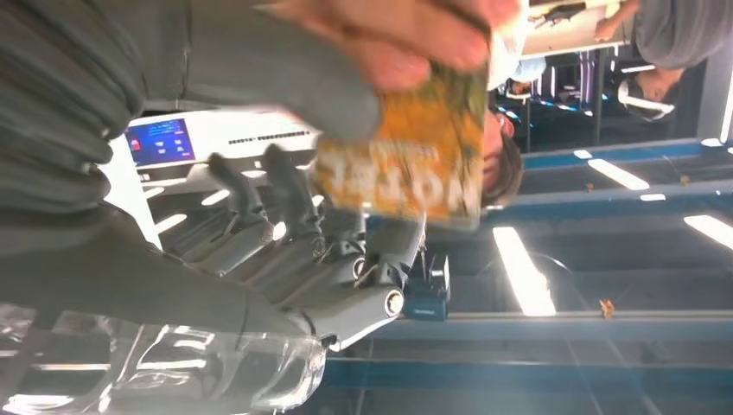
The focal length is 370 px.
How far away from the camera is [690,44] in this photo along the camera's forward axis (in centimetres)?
158.7

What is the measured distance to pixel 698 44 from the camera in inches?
62.50

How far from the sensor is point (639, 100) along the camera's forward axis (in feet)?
5.58

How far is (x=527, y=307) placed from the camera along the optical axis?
2.38 meters

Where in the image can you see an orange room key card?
[402,151]

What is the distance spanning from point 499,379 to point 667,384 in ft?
2.81

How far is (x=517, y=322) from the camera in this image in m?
2.25

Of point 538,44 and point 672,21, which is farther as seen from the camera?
point 538,44

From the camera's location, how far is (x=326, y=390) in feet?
7.93

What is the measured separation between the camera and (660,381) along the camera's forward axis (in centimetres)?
197.4

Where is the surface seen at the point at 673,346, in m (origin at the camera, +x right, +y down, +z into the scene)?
(1.762, 0.765, 2.106)

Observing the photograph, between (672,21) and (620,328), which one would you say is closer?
(672,21)

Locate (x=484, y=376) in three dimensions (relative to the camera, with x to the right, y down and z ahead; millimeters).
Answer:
(700, 967, 2182)

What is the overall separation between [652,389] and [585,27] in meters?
2.05

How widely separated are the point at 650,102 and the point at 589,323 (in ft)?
4.09

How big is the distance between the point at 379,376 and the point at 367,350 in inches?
9.15

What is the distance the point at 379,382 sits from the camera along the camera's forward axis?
235.0 centimetres
